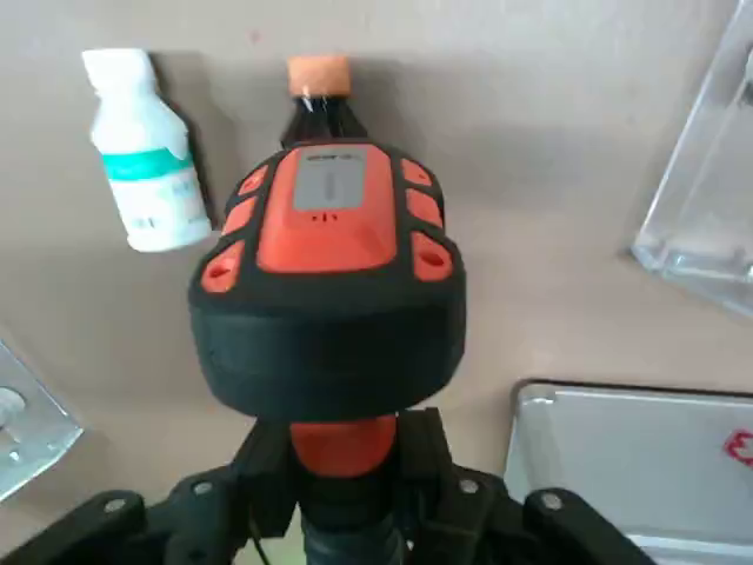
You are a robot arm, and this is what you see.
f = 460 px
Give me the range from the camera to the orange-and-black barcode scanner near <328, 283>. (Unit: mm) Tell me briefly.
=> The orange-and-black barcode scanner near <328, 283> is at a depth of 80 millimetres.
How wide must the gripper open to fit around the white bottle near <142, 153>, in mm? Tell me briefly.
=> The span of the white bottle near <142, 153> from edge to edge is 42 millimetres.
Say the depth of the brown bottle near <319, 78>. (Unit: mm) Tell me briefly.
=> The range from the camera to the brown bottle near <319, 78> is 204 millimetres.
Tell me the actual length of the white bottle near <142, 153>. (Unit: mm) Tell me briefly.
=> Taking its longest dimension, the white bottle near <142, 153> measures about 98 millimetres.
